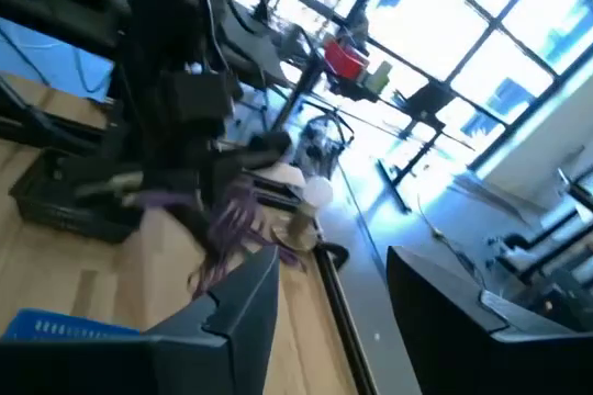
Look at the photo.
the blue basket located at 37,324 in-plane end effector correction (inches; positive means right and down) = -11.2, 7.5
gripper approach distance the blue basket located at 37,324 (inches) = 7.7
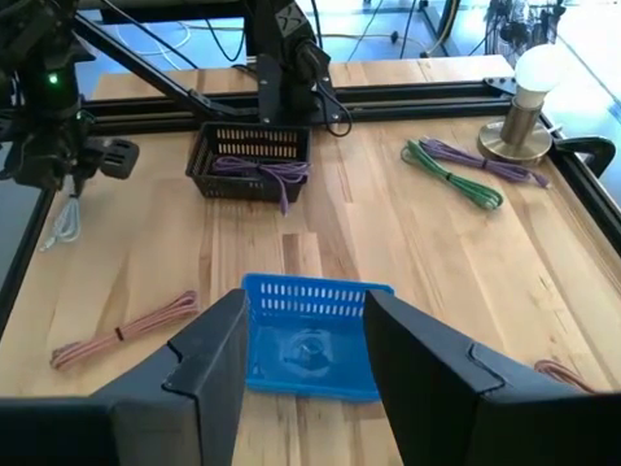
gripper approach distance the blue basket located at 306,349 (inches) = 10.9
